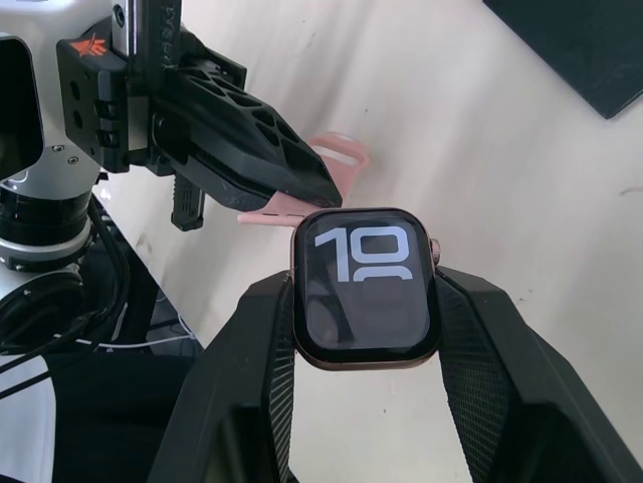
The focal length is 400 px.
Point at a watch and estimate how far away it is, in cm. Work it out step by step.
Position in the image: (367, 311)
Opposite edges: (363, 209), (367, 368)
Size in the image = √((367 − 363)² + (368 − 209)²) = 159 px
Physical size ≈ 3.9 cm
Distance from the camera = focal length × physical size / size in the image = 400 × 3.9 / 159 = 9.8 cm
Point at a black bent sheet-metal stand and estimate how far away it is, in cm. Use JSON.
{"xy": [237, 382], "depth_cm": 6.1}
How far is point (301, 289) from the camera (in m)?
0.094
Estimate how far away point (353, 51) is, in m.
0.238
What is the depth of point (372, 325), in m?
0.090
